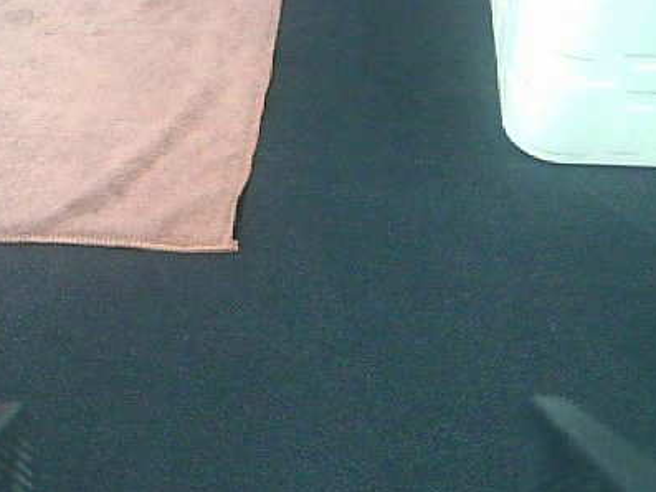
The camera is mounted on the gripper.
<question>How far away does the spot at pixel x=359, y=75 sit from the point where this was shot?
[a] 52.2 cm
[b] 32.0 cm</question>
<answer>[a] 52.2 cm</answer>
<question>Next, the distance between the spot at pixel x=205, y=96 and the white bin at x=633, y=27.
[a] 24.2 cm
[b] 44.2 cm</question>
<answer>[a] 24.2 cm</answer>
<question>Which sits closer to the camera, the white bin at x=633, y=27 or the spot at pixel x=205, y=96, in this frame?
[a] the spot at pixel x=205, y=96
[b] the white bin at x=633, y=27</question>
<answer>[b] the white bin at x=633, y=27</answer>
